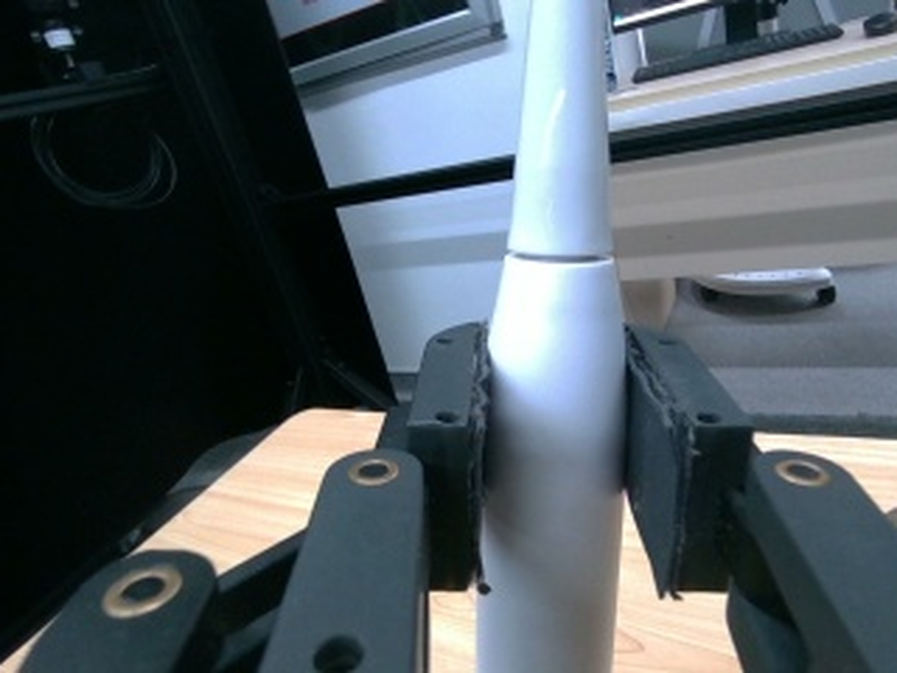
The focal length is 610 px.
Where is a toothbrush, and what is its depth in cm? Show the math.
Pixel: (550, 422)
Opposite edges: (489, 334), (623, 339)
Apparent span = sqrt((623 - 489)^2 + (339 - 334)^2) = 134 px
True span ≈ 2.1 cm
Depth = focal length * true span / apparent span = 610 * 2.1 / 134 = 9.6 cm
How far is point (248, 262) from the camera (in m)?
1.37
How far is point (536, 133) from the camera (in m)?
0.09
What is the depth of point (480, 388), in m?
0.09
